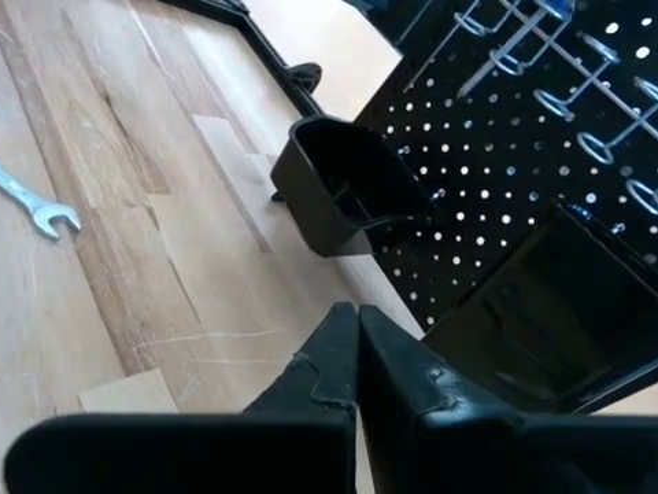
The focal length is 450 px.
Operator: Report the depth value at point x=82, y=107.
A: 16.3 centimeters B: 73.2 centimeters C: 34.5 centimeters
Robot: C
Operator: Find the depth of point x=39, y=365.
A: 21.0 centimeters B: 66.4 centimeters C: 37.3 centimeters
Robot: A
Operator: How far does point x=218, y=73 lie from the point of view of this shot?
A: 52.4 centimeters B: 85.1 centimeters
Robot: A
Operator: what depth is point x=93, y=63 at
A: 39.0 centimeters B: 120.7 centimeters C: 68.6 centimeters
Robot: A
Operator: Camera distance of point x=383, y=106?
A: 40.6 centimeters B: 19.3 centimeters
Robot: A
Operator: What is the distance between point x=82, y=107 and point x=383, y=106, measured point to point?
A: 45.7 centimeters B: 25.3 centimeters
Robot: B
